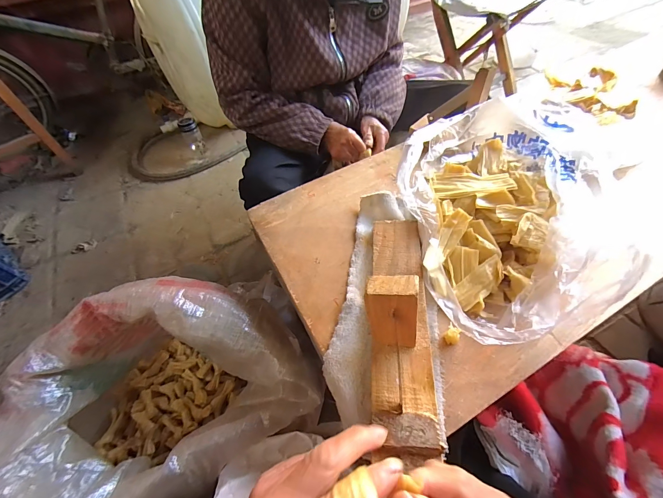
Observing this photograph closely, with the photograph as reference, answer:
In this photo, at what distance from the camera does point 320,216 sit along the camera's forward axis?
469 millimetres

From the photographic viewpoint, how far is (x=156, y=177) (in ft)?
4.19

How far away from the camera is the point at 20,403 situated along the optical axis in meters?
0.42

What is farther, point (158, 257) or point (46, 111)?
point (46, 111)

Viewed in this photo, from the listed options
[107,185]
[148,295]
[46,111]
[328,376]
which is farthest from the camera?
[46,111]

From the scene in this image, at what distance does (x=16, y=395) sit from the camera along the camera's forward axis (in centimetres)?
41.9

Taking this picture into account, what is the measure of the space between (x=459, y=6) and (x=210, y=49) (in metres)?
1.03

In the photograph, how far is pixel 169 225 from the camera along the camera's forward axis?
3.731ft

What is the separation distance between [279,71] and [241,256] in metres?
0.59

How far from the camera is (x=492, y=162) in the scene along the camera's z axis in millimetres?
423

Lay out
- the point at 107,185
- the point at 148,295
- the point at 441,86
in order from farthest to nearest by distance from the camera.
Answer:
1. the point at 107,185
2. the point at 441,86
3. the point at 148,295

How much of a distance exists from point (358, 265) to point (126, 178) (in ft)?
4.38

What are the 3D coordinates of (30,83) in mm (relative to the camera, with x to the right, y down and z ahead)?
(-1419, -778, 1442)

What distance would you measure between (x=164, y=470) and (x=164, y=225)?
948 millimetres

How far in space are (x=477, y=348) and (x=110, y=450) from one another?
0.68 m

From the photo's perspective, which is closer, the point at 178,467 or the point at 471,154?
the point at 178,467

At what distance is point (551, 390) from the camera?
0.62 meters

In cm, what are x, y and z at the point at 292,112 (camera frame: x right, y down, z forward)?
(-8.4, -29.6, 66.6)

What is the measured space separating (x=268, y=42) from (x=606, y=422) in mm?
924

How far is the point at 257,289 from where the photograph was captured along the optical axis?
0.87 m

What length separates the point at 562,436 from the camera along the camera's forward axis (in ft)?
1.93

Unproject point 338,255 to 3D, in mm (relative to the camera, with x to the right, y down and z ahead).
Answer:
(9, 9, 420)

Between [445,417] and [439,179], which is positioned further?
[439,179]
